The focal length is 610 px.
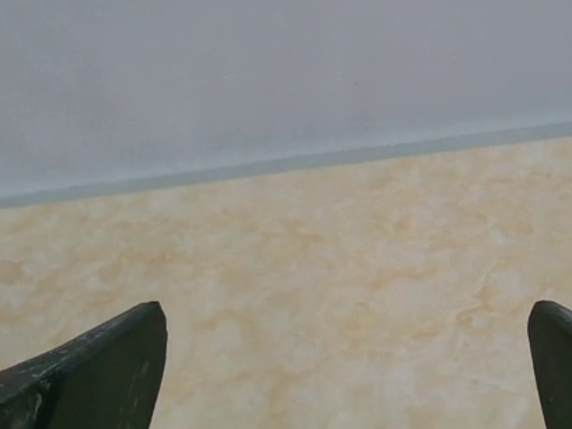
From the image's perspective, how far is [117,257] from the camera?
0.569m

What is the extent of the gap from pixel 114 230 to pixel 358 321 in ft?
0.839

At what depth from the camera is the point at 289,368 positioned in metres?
0.458

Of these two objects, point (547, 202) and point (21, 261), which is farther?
point (21, 261)

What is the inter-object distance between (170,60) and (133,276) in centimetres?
18.9

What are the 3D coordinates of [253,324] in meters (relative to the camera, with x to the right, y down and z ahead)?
(-0.025, 0.088, 0.491)

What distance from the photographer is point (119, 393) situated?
12.2 centimetres

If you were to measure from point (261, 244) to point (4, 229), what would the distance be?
26.4 cm

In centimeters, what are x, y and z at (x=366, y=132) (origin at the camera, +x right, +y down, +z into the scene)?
(7.9, -7.9, 58.7)

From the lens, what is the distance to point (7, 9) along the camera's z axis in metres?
0.504

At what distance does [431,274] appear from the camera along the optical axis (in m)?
0.481

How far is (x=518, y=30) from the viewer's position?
49.5 cm

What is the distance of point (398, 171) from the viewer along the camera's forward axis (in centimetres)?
55.8

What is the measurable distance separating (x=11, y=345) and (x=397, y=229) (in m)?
0.337

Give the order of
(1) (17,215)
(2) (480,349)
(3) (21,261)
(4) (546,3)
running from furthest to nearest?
(1) (17,215) > (3) (21,261) > (4) (546,3) > (2) (480,349)

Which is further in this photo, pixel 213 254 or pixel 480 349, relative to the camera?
pixel 213 254

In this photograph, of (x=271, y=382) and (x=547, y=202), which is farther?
(x=547, y=202)

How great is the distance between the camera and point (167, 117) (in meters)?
0.584

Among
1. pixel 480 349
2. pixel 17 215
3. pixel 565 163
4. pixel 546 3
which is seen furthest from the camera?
pixel 17 215

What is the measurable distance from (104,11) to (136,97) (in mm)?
86

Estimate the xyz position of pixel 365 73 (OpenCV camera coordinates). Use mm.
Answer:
(71, -125, 537)

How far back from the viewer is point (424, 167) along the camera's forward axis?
1.814 ft

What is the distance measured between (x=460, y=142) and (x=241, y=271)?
9.45 inches
